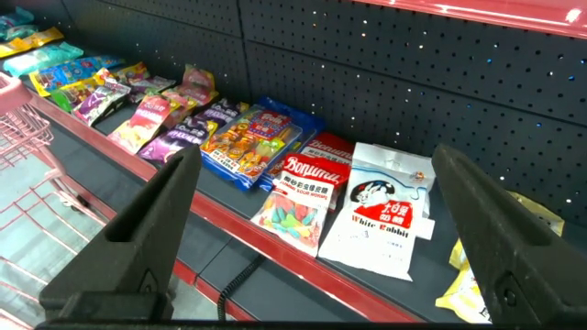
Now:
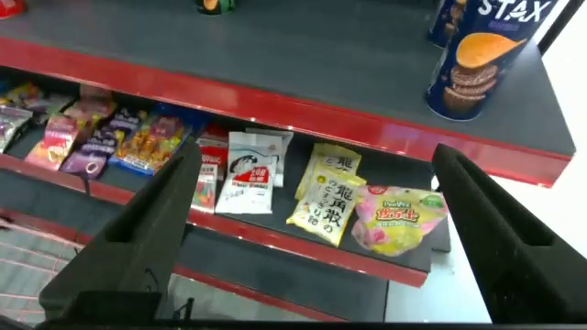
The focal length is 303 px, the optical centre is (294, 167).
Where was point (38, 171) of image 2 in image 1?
[118, 153]
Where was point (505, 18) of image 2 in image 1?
out of view
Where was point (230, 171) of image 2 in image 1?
[351, 199]
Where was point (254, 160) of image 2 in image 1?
[390, 190]
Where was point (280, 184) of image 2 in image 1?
[427, 235]
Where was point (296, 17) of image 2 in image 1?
out of view
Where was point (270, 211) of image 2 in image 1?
[408, 276]
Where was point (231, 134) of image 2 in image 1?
[358, 146]
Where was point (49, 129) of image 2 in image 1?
[141, 108]
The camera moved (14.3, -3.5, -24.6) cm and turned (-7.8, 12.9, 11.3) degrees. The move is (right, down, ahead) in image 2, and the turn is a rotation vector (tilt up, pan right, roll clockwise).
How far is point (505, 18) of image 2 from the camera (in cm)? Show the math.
Same point in image 1: out of view, so can't triangulate
Depth by eye ≈ 25.0 cm
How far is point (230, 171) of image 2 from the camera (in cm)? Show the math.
Same point in image 1: (351, 199)
Lens distortion: small
Without the rotation = (351, 199) rotated by (7.8, -12.9, -11.3) degrees = (283, 153)
Disparity in x = 283 - 230 = 53 px
Pixels from centre = 283 - 294 = -11 px
Depth = (focal length · move right - pixels from centre · move ahead) / disparity = (303 · 14.3 - (-11) · (-24.6)) / 53 = (4332.9 - 270.6) / 53 = 4062.3 / 53 = 76.6 cm
